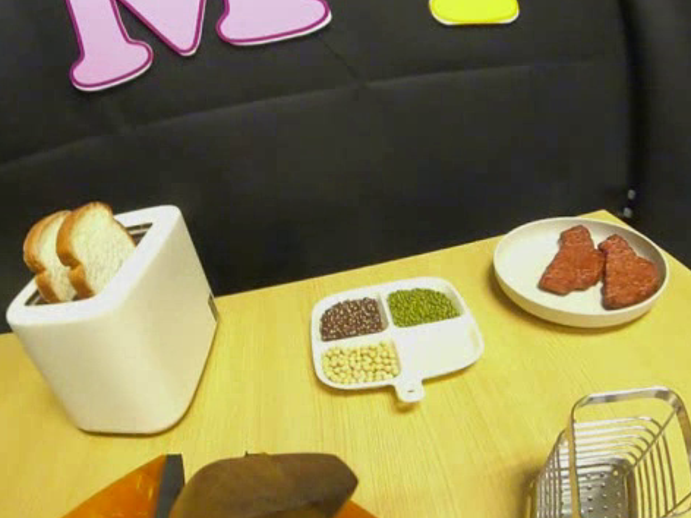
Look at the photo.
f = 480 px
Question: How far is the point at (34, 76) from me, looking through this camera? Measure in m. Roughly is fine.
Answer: 0.46 m

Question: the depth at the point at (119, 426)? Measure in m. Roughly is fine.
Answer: 0.37 m

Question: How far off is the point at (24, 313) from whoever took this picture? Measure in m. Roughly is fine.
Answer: 0.31 m

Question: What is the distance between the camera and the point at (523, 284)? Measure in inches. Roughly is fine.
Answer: 20 in

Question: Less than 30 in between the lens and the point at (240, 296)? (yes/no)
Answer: yes

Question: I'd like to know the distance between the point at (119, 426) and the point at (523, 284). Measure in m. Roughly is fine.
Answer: 0.45 m

